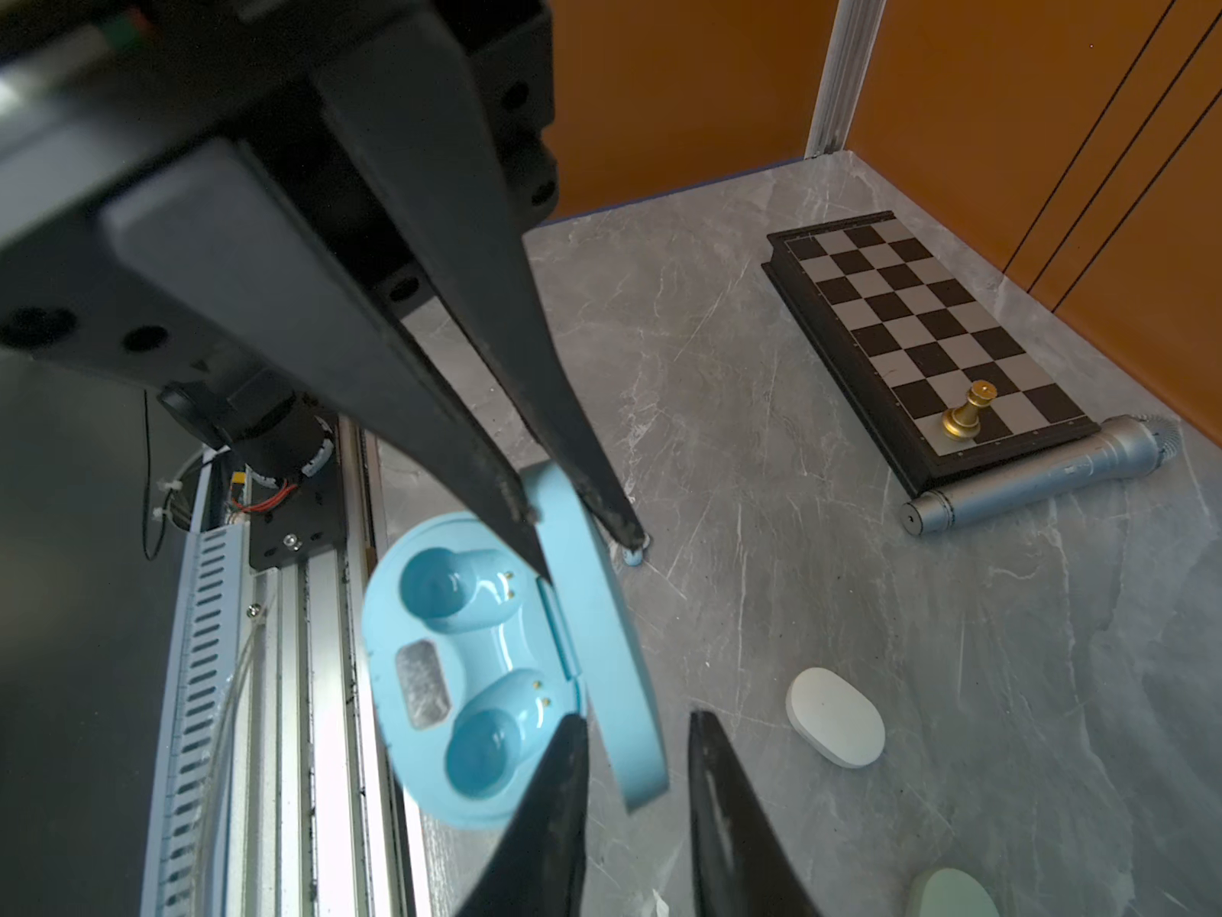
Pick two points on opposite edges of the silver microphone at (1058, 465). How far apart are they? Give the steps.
Physical span ≈ 23.7 cm
Opposite edges: (901, 509), (1180, 432)
Span in pixels = √((1180 - 901)² + (509 - 432)²) = 289 px
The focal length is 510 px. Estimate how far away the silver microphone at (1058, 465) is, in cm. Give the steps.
Depth = focal length · physical span / span in pixels = 510 · 23.7 / 289 = 41.8 cm
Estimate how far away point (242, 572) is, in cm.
40.4
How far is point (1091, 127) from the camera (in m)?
0.50
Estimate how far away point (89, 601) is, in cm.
39.3
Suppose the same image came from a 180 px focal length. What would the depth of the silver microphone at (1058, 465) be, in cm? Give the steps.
Depth = focal length · physical span / span in pixels = 180 · 23.7 / 289 = 14.8 cm
